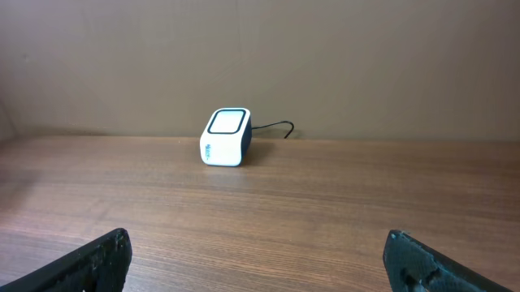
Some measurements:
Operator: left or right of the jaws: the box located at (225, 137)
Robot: Left.
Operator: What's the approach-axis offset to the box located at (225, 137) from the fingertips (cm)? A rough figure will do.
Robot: Roughly 41 cm.
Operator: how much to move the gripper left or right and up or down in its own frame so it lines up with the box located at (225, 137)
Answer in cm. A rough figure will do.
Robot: 7 cm to the left and 13 cm down.
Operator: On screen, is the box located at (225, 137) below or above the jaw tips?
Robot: Above.
